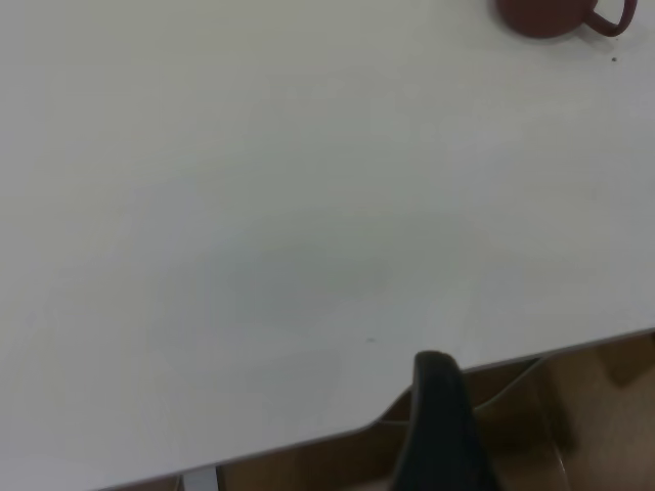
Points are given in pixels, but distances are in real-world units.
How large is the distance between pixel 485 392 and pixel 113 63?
3.661 ft

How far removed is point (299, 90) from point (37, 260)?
0.27 meters

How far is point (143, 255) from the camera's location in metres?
0.51

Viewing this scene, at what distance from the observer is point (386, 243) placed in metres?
0.51

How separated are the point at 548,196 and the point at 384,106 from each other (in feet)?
0.53

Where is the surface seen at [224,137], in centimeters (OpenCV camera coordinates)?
(-9.6, -10.2, 55.1)

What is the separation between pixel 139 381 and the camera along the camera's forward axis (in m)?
0.47

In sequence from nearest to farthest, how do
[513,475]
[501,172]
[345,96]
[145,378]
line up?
[145,378]
[501,172]
[345,96]
[513,475]

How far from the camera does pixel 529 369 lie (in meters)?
1.45

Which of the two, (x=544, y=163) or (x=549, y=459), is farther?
(x=549, y=459)

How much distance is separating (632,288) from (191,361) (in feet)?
1.11

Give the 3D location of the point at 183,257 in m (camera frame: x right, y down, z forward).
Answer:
(-0.122, 0.003, 0.506)

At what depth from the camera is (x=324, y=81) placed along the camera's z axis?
573mm

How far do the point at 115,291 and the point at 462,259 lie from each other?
275 mm

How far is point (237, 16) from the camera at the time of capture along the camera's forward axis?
1.991 feet

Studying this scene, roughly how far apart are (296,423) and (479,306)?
16.3cm

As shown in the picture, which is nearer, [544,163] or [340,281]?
[340,281]

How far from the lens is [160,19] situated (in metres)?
0.61

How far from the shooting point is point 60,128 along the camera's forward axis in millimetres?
560

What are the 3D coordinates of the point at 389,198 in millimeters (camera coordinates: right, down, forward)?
(46, -45, 522)

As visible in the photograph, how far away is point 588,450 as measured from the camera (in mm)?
1371

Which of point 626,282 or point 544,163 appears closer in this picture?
point 626,282

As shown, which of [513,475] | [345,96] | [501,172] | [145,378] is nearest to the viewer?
[145,378]
